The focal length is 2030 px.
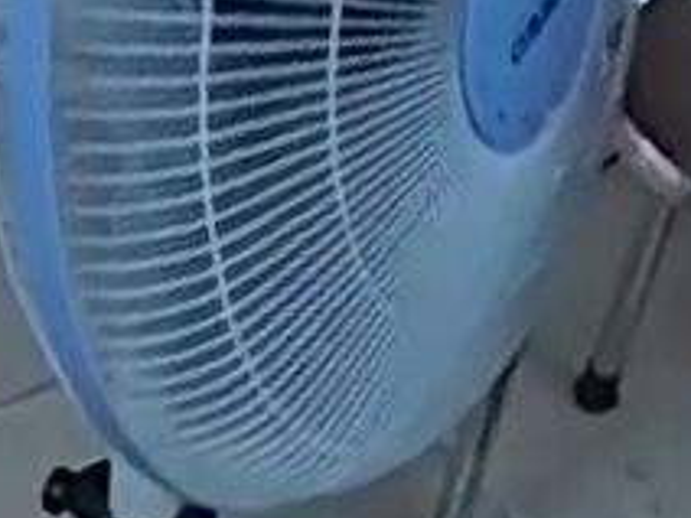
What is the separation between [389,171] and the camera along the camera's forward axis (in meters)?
0.725

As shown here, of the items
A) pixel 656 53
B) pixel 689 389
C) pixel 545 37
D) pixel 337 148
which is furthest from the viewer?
pixel 689 389

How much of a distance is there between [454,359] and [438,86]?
139mm

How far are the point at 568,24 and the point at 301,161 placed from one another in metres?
0.168

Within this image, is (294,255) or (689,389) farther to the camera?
(689,389)

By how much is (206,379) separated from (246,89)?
14.8cm

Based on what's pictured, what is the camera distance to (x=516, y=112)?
0.806 m

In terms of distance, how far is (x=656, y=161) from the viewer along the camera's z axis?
122.0 centimetres

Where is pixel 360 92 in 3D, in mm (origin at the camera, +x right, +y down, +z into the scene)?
(5, -57, 702)

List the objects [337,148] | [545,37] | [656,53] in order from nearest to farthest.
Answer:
1. [337,148]
2. [545,37]
3. [656,53]

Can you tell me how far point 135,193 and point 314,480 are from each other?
0.204 meters

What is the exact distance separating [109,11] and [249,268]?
0.108 meters

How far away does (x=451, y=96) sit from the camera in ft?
2.461

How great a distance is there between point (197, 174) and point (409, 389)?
18.4 centimetres

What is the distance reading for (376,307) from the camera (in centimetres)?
76.0

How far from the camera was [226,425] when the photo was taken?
2.640 ft

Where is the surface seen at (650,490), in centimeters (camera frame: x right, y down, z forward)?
(24.7, 18.9, 168.6)

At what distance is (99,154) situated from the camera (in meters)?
0.657

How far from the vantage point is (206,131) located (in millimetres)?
659

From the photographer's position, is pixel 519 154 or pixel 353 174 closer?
pixel 353 174

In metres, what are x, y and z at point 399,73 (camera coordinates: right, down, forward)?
(0.019, -0.065, 0.722)

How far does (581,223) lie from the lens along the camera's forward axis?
4.867 feet

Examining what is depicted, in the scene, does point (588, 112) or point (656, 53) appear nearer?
point (588, 112)
